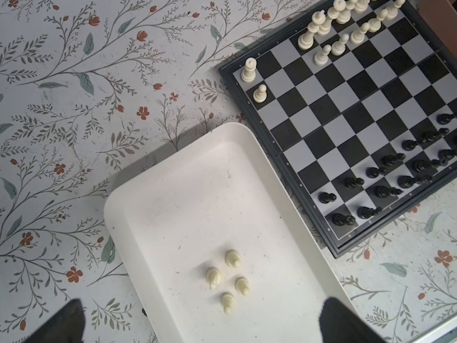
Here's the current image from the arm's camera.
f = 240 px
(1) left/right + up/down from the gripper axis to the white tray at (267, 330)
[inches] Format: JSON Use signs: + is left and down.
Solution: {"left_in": -3.0, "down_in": 7.2}
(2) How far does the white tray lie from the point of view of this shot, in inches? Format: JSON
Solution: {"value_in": 10.8}
